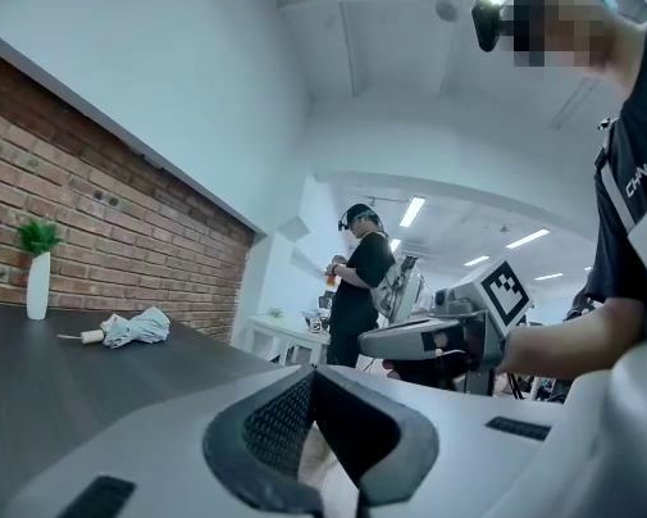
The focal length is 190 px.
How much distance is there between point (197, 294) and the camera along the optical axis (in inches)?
41.96

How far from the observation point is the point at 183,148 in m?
0.694

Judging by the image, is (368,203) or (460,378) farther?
(368,203)

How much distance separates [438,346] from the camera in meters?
0.155

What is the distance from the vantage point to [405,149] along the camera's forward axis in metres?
1.600

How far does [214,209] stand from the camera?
1119 mm

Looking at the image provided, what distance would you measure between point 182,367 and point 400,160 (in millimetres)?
1976

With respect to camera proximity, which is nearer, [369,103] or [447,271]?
[369,103]

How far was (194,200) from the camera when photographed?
37.33 inches

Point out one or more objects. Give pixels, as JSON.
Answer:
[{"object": "umbrella", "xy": [133, 328]}]

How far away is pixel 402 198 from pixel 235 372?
12.124 ft

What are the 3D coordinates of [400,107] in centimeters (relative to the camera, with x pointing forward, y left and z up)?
(172.3, -82.0, 162.3)

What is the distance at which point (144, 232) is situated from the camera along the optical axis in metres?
0.689

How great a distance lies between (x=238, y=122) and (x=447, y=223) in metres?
4.224

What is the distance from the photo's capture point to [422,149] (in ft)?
5.154

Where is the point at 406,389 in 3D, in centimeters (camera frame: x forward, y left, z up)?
(7.2, -3.8, -5.8)

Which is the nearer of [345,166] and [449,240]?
[345,166]

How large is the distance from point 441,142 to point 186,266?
2286 millimetres
